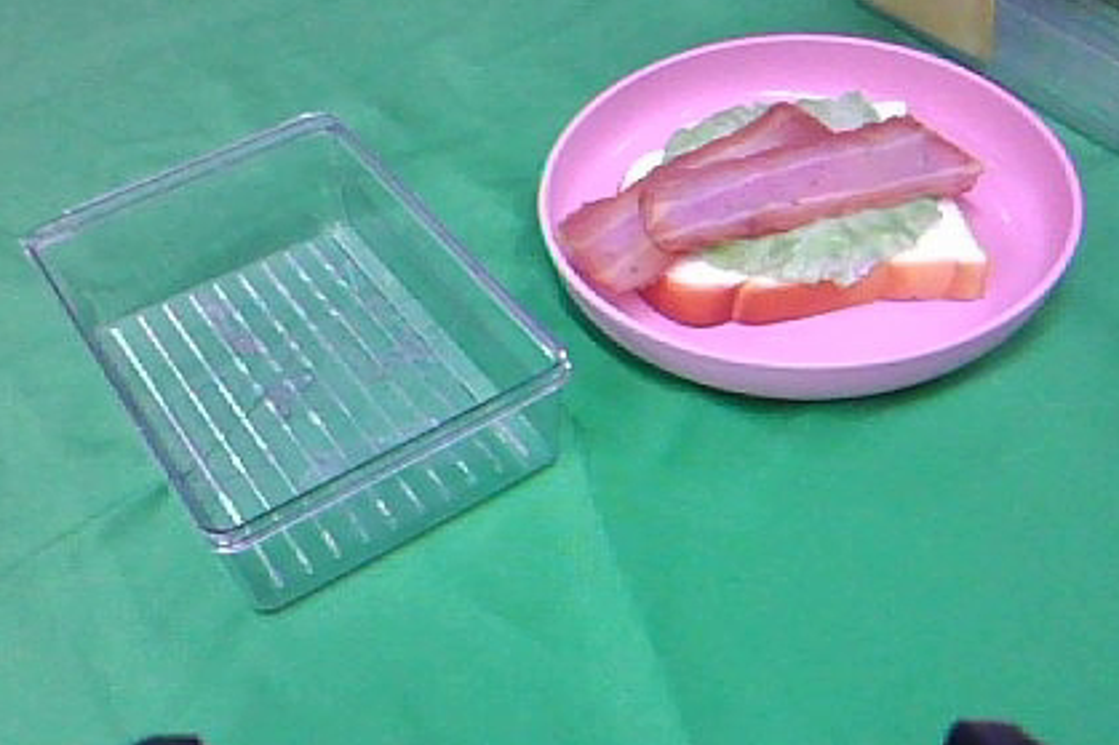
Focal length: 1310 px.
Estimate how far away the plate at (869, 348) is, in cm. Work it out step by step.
Real size: about 20.7 cm
Edge pixels: (540, 217), (1080, 217)
Size in pixels = 1080 - 540 = 540 px
Depth = focal length * real size / size in pixels = 1310 * 20.7 / 540 = 50.2 cm
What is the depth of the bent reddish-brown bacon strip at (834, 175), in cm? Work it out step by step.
Real size: about 13.4 cm
Edge pixels: (641, 217), (959, 149)
Size in pixels = sqrt((959 - 641)^2 + (217 - 149)^2) = 325 px
Depth = focal length * real size / size in pixels = 1310 * 13.4 / 325 = 54.0 cm
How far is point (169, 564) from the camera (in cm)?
45.9
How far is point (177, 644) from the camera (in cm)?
43.7
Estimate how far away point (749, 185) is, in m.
0.518
